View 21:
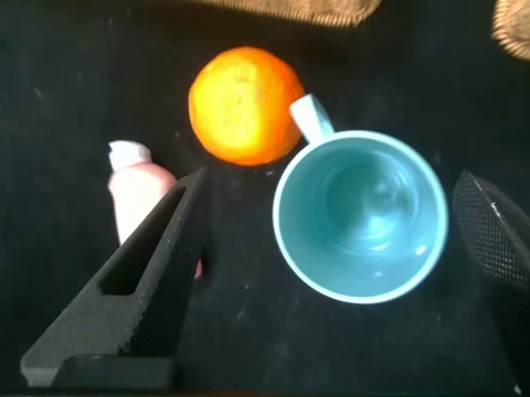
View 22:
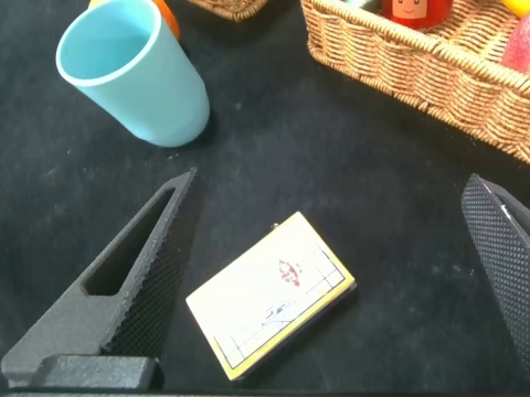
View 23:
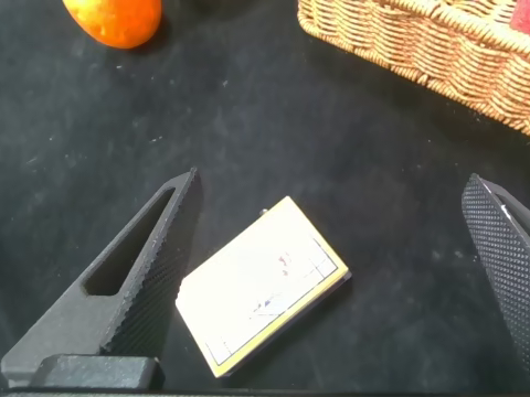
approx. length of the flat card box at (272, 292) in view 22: 9.7 cm
